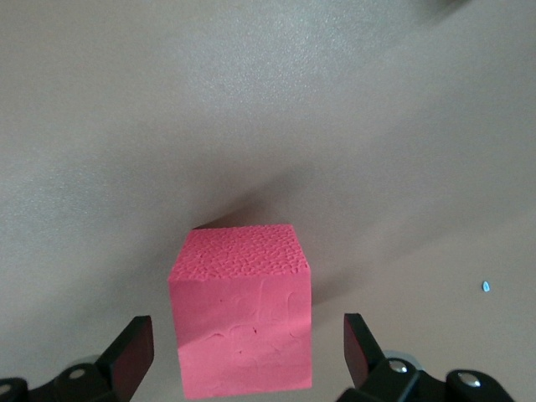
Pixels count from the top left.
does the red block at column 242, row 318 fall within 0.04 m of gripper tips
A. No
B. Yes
B.
